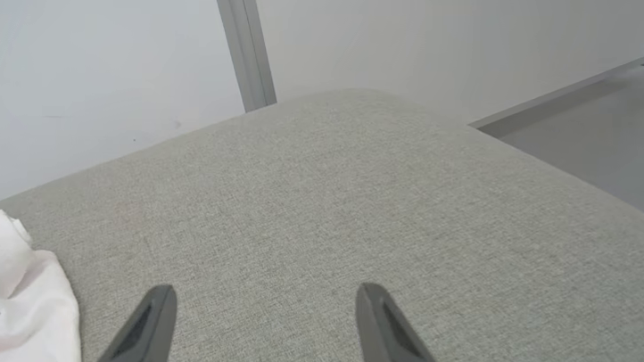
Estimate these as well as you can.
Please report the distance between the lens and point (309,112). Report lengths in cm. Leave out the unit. 45.3
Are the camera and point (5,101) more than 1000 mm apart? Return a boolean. False
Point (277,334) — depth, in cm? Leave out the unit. 22.0
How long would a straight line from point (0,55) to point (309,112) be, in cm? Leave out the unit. 37.4
